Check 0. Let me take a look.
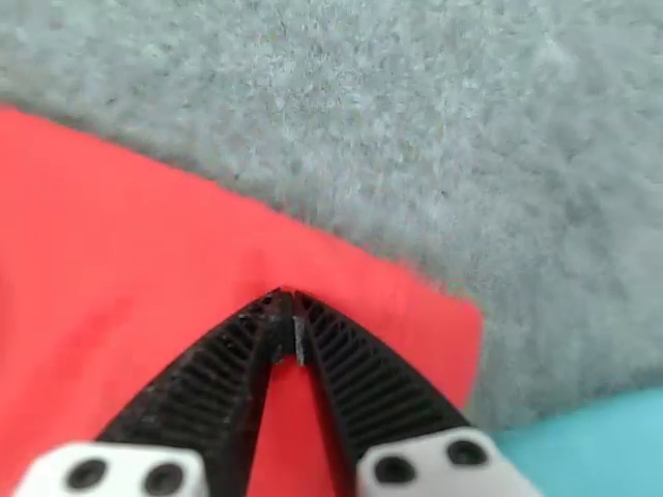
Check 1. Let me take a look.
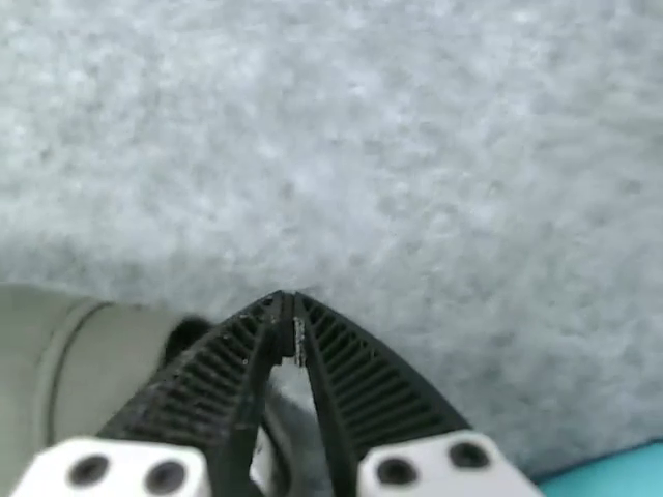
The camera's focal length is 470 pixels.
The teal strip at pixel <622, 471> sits 5 inches from the camera.
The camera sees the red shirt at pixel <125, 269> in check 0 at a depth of 5 inches.
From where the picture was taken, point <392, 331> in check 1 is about 5 inches away.
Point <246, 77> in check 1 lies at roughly 4 inches from the camera.
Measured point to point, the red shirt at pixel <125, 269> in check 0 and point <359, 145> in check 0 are 3 inches apart.
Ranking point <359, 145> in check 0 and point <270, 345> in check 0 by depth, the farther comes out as point <359, 145> in check 0.
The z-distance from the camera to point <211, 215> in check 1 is 4 inches.
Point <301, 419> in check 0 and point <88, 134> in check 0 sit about 4 inches from each other.
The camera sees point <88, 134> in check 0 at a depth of 5 inches.
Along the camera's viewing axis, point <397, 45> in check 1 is 4 inches out.
